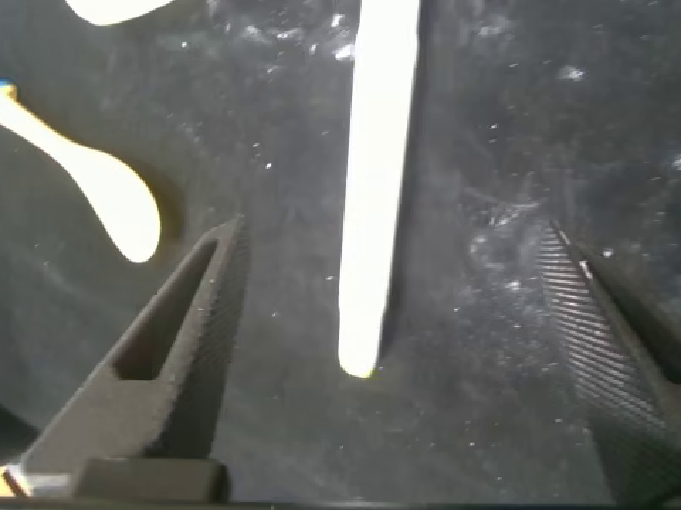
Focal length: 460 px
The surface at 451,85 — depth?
13.5 centimeters.
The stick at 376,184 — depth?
15.3 centimeters.
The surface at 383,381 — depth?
19.6 centimeters.
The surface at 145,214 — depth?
20.3 centimeters.
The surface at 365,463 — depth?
22.3 centimeters.
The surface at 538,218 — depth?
14.0 centimeters.
